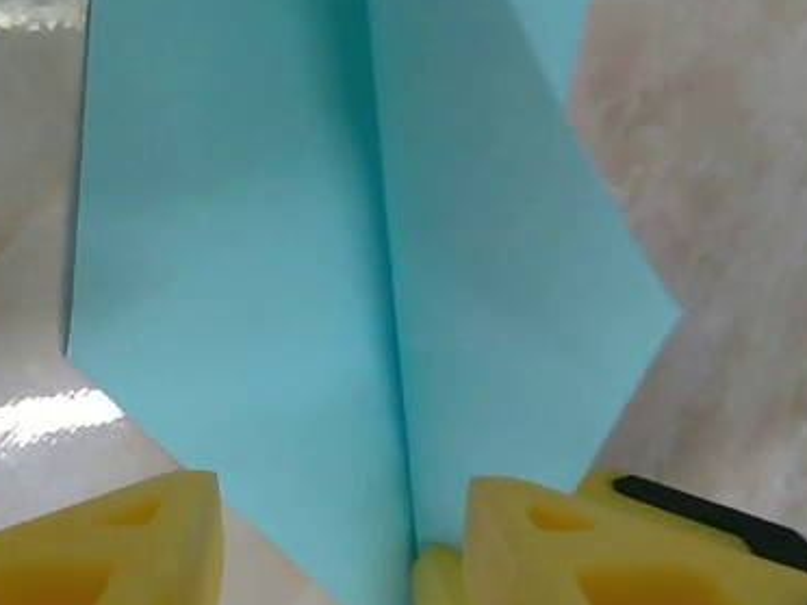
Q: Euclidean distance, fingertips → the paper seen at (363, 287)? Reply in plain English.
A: The paper seen at (363, 287) is located 6 centimetres from the end effector's fingertips.
